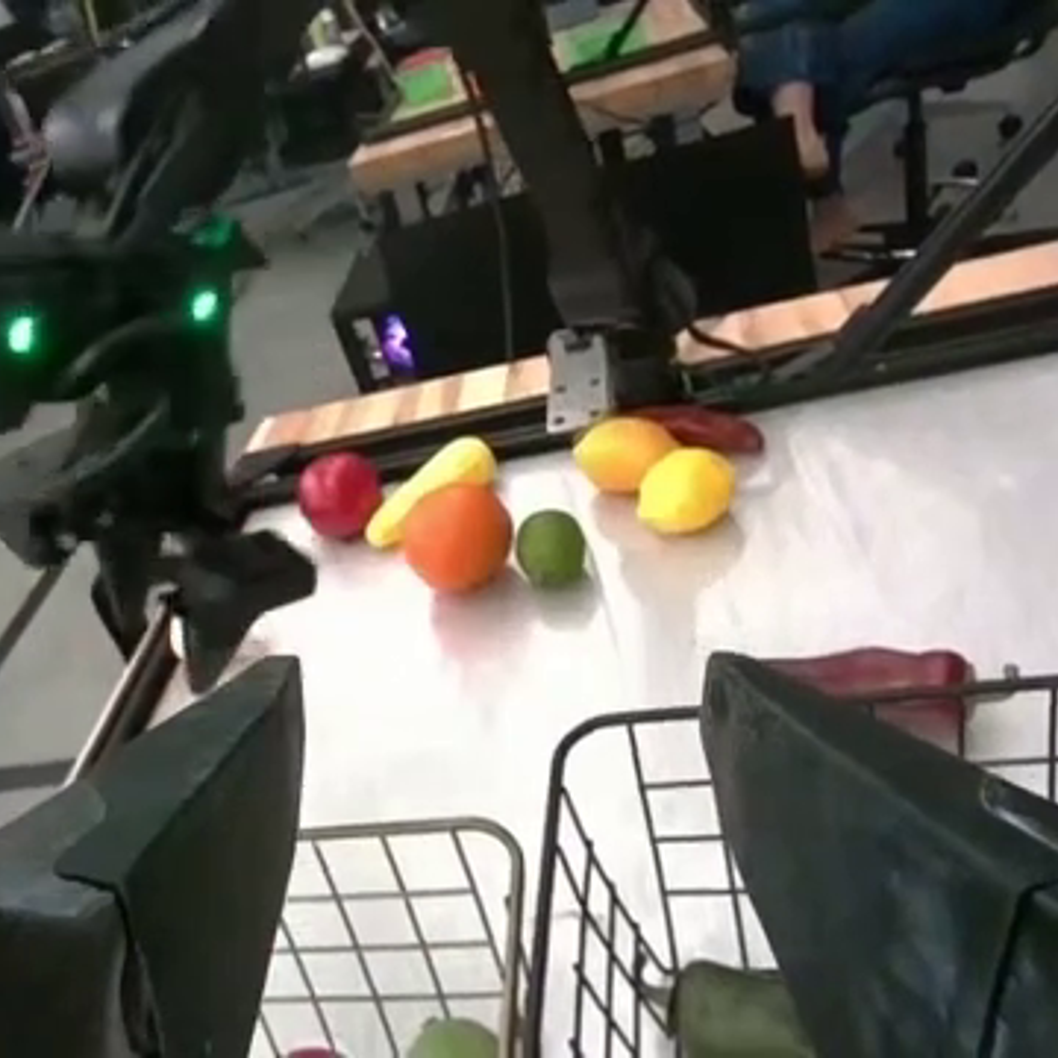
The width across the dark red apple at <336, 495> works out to 7 cm.
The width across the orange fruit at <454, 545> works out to 7 cm.
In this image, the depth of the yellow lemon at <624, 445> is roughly 68 cm.
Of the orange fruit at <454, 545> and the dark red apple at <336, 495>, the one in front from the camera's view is the orange fruit.
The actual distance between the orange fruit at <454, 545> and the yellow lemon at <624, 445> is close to 15 cm.
